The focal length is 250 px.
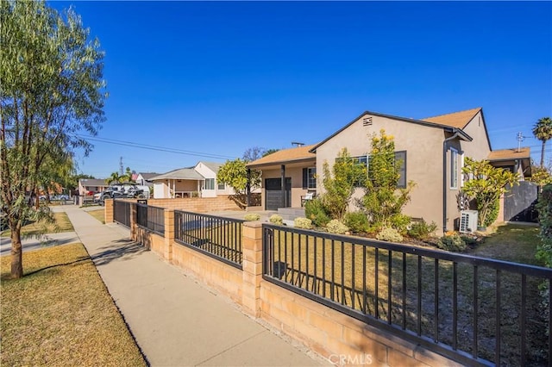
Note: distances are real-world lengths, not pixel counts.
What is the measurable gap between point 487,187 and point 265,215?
33.5 feet

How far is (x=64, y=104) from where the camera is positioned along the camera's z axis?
15.9ft

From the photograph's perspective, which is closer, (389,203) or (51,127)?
(51,127)

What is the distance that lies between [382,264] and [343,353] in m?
3.24

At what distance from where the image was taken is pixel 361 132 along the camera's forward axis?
1023 cm

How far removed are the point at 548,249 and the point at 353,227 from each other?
6.23 meters

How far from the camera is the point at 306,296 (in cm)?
291

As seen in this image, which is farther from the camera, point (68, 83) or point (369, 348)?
point (68, 83)

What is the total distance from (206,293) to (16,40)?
16.5 ft

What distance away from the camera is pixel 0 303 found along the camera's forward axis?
3877 mm

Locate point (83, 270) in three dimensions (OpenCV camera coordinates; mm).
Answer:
(-4159, 1889, 5480)

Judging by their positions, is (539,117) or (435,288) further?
(539,117)

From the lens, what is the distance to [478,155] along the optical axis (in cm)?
1188

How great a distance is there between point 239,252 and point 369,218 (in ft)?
21.4

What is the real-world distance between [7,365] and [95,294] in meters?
1.82

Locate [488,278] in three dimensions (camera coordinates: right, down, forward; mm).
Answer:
(3835, 1719, 4582)

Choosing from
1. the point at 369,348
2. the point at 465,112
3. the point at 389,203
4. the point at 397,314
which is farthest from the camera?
the point at 465,112

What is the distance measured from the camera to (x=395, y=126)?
9.30 m

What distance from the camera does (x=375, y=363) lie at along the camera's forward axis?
7.15 ft

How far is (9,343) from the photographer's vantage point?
9.45 feet

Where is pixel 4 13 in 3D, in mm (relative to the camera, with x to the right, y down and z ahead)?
(-4259, -2674, 3988)

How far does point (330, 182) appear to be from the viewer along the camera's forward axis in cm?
1048

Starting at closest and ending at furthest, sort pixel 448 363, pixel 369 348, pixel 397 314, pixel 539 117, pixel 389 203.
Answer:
pixel 448 363, pixel 369 348, pixel 397 314, pixel 389 203, pixel 539 117
